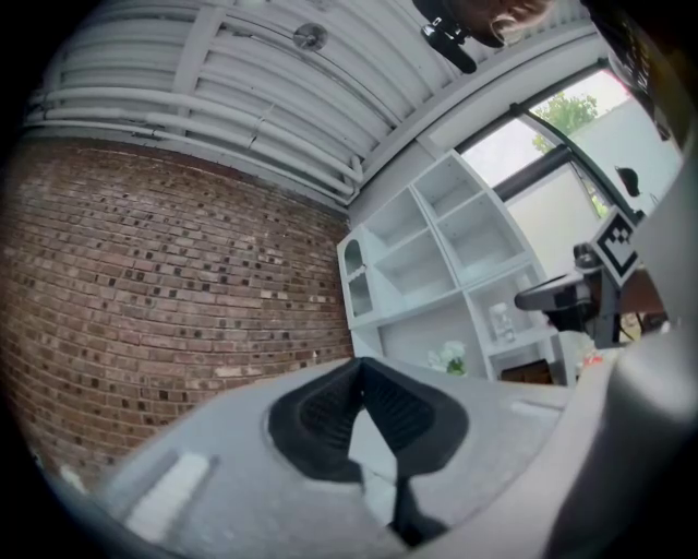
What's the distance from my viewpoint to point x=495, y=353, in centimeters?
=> 42.2 cm
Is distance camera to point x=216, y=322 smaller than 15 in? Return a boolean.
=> false
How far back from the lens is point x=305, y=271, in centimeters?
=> 109.3 cm
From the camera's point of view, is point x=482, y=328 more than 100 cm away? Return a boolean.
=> false
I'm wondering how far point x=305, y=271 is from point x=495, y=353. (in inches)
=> 43.0 in
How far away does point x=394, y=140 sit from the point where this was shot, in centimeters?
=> 119.4 cm
